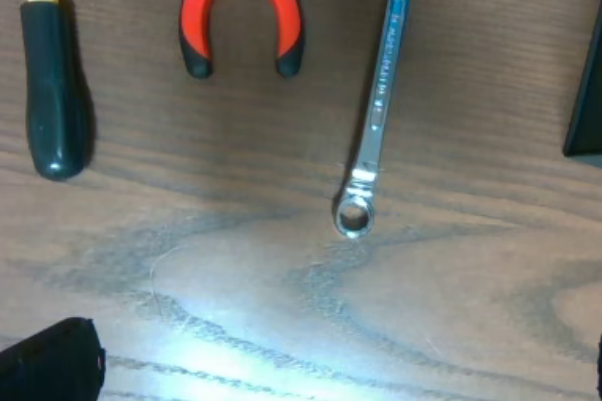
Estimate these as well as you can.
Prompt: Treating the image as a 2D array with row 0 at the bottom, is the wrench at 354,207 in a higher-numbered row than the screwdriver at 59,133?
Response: no

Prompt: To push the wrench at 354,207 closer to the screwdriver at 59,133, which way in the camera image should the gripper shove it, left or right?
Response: left

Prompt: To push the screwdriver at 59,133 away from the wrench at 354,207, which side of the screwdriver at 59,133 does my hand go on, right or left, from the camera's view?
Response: right

